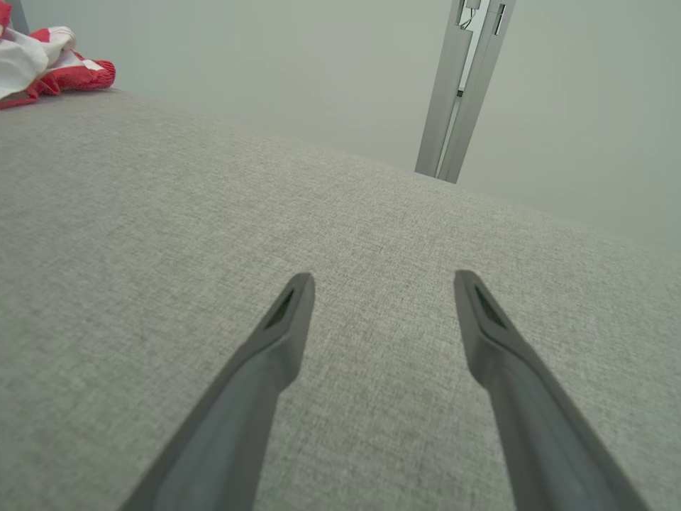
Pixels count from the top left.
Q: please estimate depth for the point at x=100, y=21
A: Approximately 743 millimetres
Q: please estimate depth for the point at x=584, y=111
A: Approximately 441 millimetres
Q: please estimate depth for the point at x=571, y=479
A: Approximately 50 millimetres
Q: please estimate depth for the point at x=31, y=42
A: Approximately 297 millimetres
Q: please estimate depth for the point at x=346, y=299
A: Approximately 144 millimetres
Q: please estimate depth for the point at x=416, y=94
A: Approximately 531 millimetres
